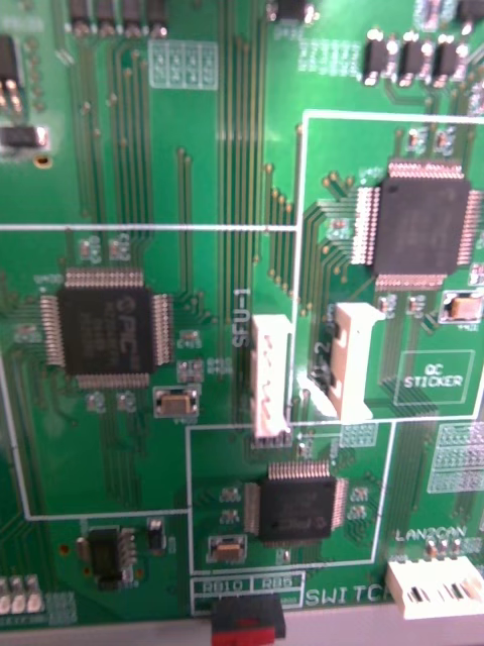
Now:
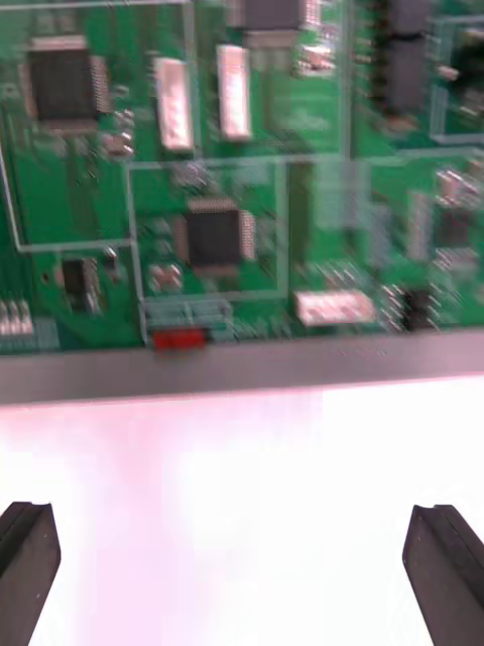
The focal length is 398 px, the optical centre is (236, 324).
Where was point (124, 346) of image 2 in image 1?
[163, 619]
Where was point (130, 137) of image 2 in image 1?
[196, 394]
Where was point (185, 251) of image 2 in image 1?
[255, 522]
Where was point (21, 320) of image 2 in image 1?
[27, 596]
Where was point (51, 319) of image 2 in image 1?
[69, 593]
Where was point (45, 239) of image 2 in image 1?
[66, 507]
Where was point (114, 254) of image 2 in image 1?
[160, 524]
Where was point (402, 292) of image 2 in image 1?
out of view
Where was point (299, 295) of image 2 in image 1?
[394, 563]
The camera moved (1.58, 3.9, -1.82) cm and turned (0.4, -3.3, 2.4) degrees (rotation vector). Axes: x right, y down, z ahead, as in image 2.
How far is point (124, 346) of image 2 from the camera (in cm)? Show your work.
Same point in image 1: (163, 619)
Lens distortion: small
Without the rotation = (163, 619) rotated by (-0.4, 3.3, -2.4) degrees = (199, 623)
Parallax in y = 623 − 346 = 277 px
Pixels from centre = 623 − 324 = 299 px
Depth = (focal length × move down − pixels from centre × move ahead) / parallax = (398 × 3.9 − 299 × (-1.82)) / 277 = (1552.2 − (-544.18)) / 277 = 2096.38 / 277 = 7.6 cm
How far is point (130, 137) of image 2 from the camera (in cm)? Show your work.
Same point in image 1: (196, 394)
Lens distortion: small
Without the rotation = (196, 394) rotated by (-0.4, 3.3, -2.4) degrees = (222, 398)
Parallax in y = 398 − 137 = 261 px
Pixels from centre = 398 − 324 = 74 px
Depth = (focal length × move down − pixels from centre × move ahead) / parallax = (398 × 3.9 − 74 × (-1.82)) / 261 = (1552.2 − (-134.68)) / 261 = 1686.88 / 261 = 6.5 cm
